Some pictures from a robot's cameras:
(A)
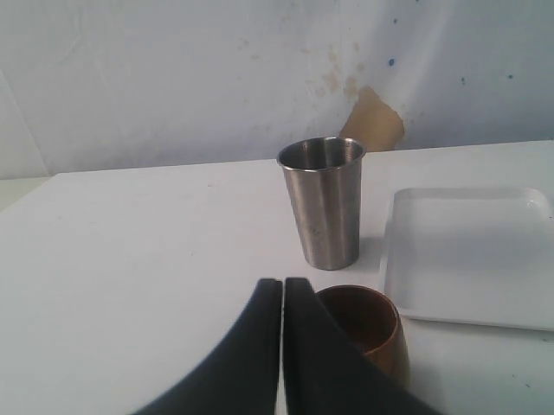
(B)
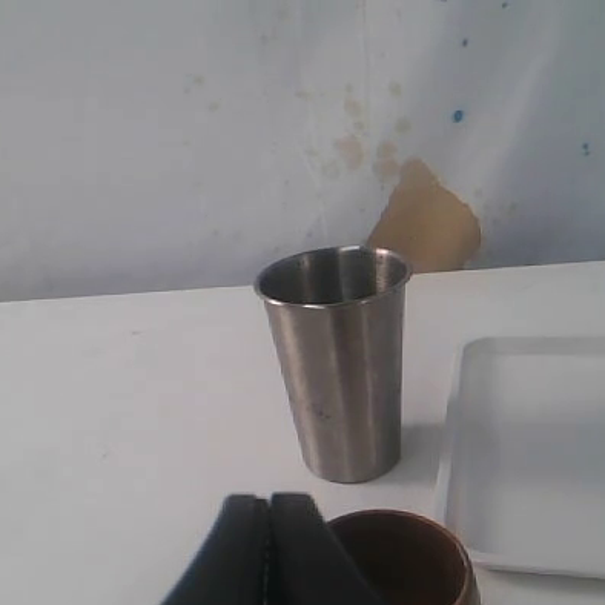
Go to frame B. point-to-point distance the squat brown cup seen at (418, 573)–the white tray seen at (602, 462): 7.1 inches.
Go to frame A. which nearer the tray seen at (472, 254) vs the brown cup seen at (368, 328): The brown cup.
